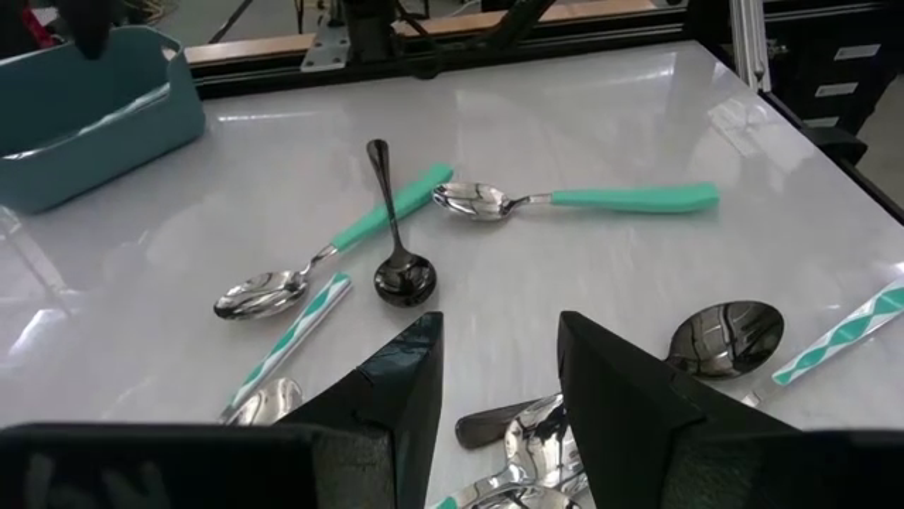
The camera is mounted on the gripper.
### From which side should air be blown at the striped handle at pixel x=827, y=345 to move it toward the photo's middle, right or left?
Right

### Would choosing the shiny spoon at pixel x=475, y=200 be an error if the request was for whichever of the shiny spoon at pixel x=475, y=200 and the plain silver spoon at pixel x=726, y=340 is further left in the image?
No

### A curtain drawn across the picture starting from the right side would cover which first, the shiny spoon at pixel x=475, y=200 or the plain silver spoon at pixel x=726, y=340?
The plain silver spoon

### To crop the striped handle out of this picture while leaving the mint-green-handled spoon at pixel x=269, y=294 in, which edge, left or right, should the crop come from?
Right

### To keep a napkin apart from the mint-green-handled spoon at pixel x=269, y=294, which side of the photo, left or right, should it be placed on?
Right

